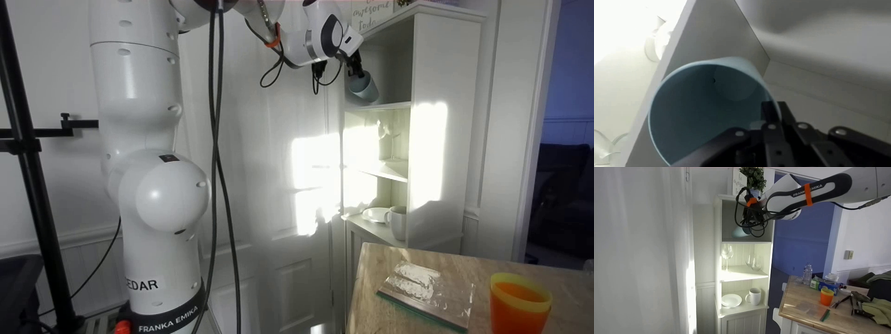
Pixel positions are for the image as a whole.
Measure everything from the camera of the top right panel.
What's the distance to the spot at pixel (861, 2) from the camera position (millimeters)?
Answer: Estimated at 213 mm.
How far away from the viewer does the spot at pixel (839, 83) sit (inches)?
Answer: That's 17.7 in.
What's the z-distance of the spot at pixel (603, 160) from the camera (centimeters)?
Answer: I'd say 42.1 cm.
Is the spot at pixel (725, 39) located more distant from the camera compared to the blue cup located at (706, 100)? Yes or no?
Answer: Yes.
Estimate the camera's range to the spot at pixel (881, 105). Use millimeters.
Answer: About 418 mm from the camera.
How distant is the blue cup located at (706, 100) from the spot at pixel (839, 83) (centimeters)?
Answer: About 30.1 cm.
